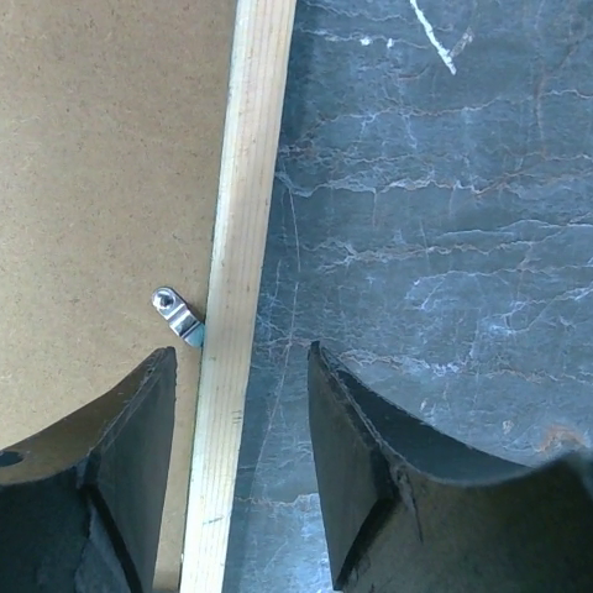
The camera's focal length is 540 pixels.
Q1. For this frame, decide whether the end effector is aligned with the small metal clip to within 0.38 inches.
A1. No.

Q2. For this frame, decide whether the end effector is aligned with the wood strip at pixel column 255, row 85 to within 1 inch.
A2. No.

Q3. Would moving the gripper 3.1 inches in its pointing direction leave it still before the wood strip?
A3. No.

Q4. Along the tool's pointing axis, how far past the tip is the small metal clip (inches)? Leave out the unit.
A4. 0.7

